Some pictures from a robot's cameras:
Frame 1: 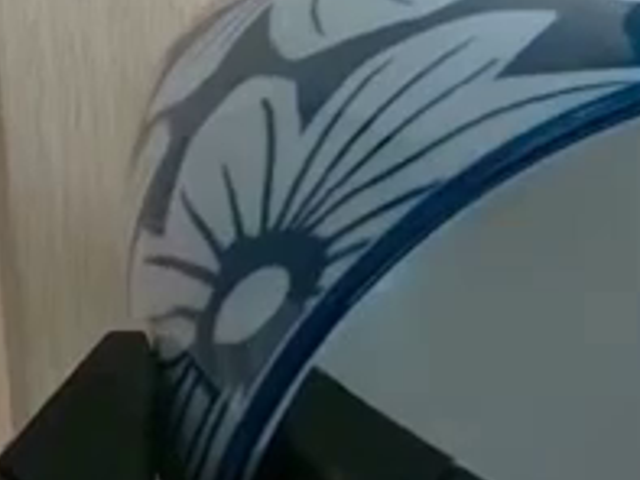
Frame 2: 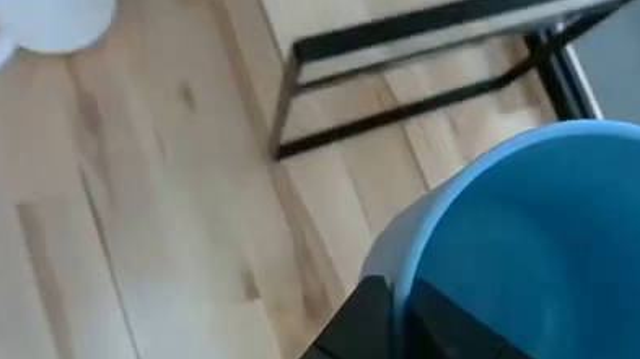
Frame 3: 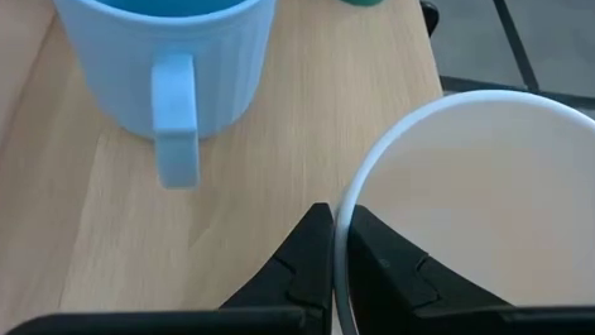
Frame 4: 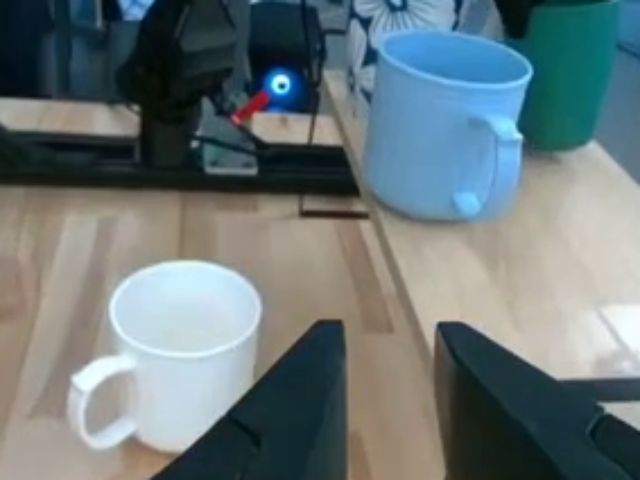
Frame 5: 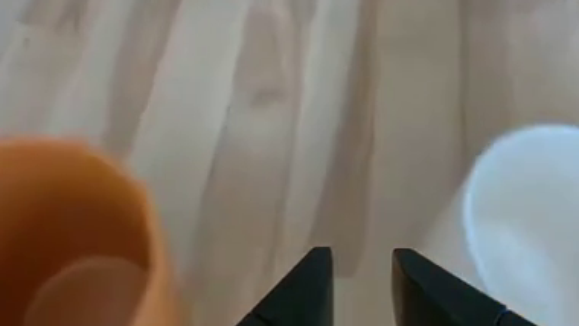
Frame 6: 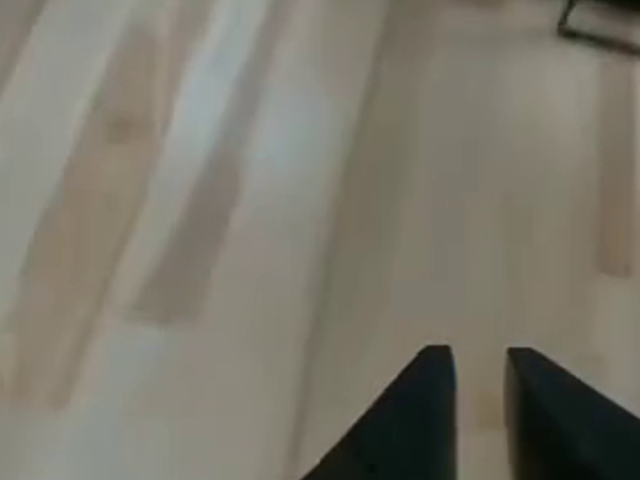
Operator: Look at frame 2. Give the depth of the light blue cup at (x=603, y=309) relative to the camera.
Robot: 0.145 m
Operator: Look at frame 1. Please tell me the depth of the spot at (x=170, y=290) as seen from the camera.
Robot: 0.102 m
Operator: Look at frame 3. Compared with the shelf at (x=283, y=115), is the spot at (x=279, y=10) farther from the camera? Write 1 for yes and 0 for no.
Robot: 1
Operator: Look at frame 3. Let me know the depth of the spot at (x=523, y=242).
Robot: 0.142 m
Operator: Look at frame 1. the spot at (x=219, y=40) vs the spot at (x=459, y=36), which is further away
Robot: the spot at (x=219, y=40)
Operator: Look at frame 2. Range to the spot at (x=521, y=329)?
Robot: 0.156 m
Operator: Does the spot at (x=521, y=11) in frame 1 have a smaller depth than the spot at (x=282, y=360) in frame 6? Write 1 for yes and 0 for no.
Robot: 1
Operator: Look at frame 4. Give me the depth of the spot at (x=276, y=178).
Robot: 0.712 m
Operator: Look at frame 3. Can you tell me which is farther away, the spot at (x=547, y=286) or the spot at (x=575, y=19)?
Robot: the spot at (x=575, y=19)
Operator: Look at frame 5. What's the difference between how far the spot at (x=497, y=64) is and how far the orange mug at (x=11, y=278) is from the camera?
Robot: 0.112 m
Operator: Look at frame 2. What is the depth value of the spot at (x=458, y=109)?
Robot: 0.416 m
